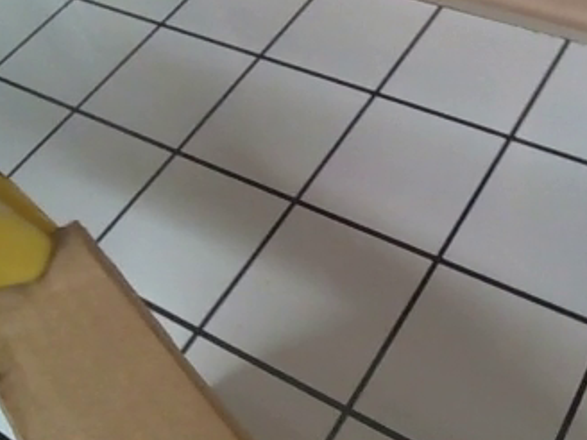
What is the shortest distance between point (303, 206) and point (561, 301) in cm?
16.5

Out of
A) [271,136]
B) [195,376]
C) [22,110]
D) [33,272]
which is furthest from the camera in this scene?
[22,110]

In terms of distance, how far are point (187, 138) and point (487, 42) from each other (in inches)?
8.70

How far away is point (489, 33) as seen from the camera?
494 mm

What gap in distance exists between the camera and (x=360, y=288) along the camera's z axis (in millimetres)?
399

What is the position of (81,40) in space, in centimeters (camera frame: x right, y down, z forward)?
(-16.8, -14.4, 59.1)

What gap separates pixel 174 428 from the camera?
201 millimetres

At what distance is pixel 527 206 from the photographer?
1.325ft

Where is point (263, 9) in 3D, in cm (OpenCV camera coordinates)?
(-2.2, -16.5, 56.3)

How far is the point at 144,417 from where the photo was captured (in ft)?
0.67

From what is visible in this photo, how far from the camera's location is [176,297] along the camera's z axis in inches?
16.69

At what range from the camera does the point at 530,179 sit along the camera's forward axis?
0.41 meters

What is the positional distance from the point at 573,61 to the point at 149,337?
14.31 inches

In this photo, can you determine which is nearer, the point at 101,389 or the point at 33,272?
the point at 101,389

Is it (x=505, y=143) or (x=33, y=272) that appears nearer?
(x=33, y=272)

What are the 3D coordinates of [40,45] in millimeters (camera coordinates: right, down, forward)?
(-202, -141, 598)

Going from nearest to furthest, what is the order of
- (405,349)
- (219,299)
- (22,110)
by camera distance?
(405,349) < (219,299) < (22,110)

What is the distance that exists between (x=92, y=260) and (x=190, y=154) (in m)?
0.26

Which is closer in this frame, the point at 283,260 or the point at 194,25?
the point at 283,260

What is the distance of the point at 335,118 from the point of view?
18.84 inches

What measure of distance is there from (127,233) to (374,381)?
191 mm

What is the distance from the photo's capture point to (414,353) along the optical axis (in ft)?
1.21
